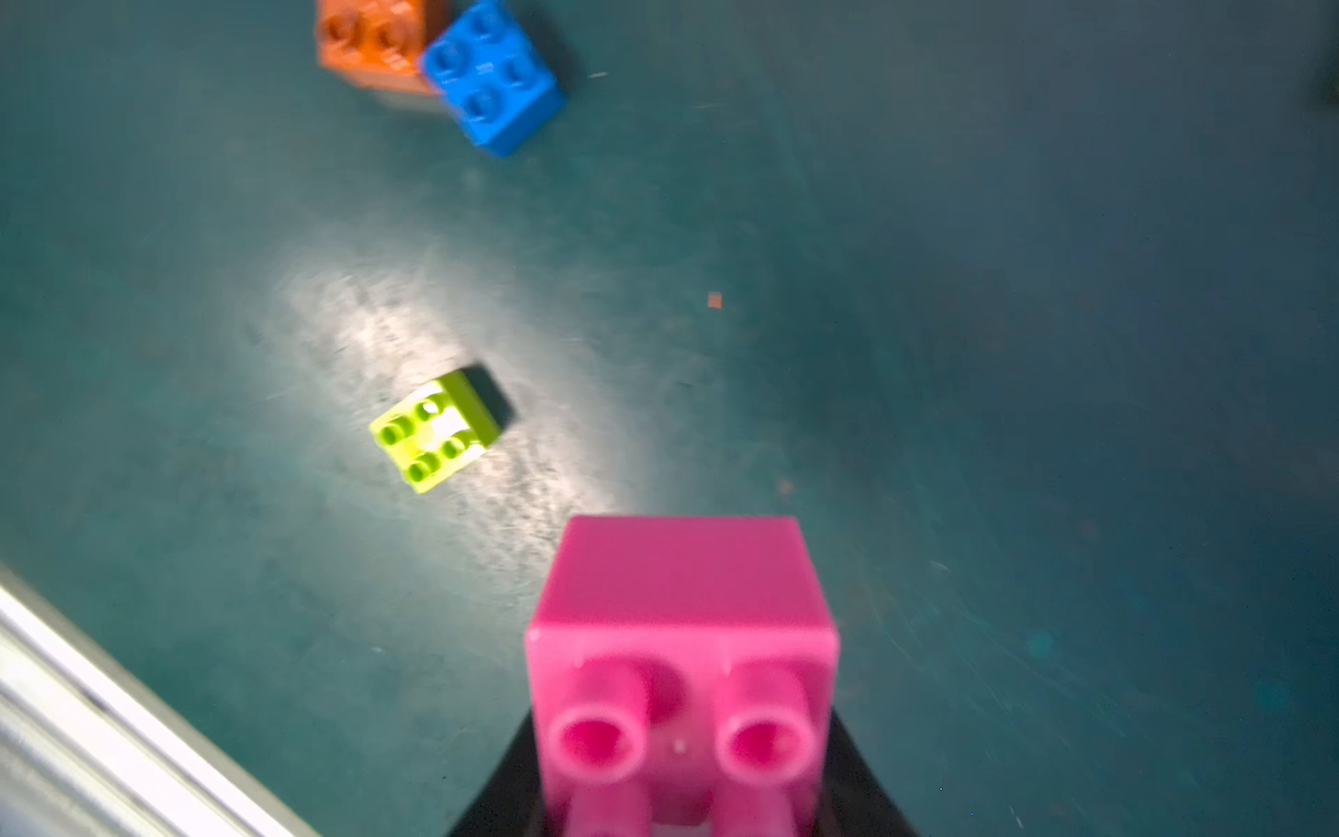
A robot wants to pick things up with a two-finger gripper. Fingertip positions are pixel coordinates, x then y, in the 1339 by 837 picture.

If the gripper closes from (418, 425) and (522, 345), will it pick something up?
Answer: No

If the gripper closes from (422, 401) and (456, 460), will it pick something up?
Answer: No

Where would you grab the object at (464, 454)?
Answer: [[386, 468], [500, 389]]

